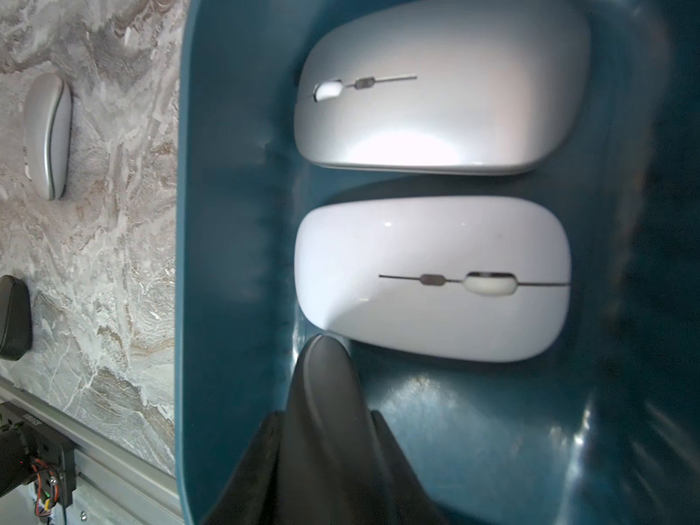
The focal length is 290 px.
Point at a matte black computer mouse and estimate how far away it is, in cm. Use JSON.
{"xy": [8, 330], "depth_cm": 34.1}
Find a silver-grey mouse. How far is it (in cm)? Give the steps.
Location: (440, 86)
Endpoints: (298, 87), (584, 87)
Size in the image = 584 − 298 = 286 px
True size ≈ 10.7 cm
Depth = focal length × true size ÷ size in the image = 290 × 10.7 ÷ 286 = 10.8 cm
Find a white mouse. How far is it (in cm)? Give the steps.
Location: (434, 276)
Endpoints: (295, 279), (569, 279)
Size in the image = 569 − 295 = 274 px
True size ≈ 10.6 cm
Depth = focal length × true size ÷ size in the image = 290 × 10.6 ÷ 274 = 11.2 cm
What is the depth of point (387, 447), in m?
0.074
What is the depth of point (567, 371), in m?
0.110
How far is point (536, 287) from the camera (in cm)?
9.8
